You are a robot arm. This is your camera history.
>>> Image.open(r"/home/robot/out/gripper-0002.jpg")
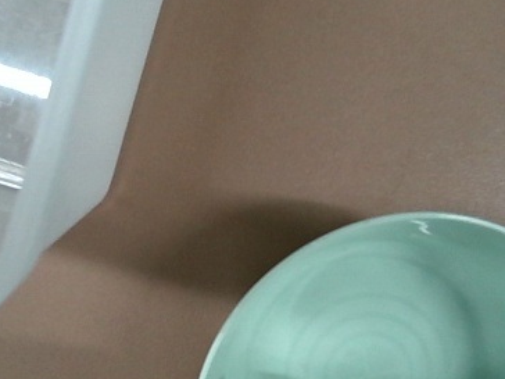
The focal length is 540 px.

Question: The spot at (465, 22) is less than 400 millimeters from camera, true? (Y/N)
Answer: Y.

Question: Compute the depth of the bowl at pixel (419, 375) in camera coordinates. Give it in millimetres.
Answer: Roughly 184 millimeters from the viewpoint.

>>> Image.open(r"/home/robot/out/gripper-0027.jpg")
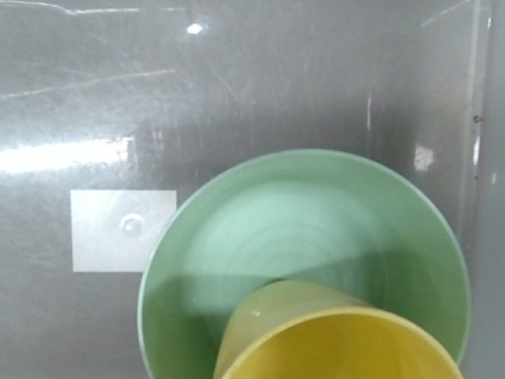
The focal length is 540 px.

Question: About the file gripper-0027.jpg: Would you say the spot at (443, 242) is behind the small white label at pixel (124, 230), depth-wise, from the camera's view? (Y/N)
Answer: N.

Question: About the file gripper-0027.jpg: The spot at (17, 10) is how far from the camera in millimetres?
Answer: Approximately 221 millimeters.

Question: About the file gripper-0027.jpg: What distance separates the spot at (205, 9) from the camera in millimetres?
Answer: 226 millimeters from the camera.

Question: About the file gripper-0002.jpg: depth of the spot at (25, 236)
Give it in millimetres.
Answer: About 71 millimeters.

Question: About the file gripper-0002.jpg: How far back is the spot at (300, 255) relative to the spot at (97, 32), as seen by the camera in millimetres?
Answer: Close to 79 millimeters.

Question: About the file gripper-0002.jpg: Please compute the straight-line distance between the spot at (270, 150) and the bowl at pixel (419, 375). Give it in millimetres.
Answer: Roughly 94 millimeters in a straight line.

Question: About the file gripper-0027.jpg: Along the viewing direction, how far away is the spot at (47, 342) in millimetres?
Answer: 231 millimeters or so.

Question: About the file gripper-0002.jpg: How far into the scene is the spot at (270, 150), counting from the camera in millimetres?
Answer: 178 millimeters or so.

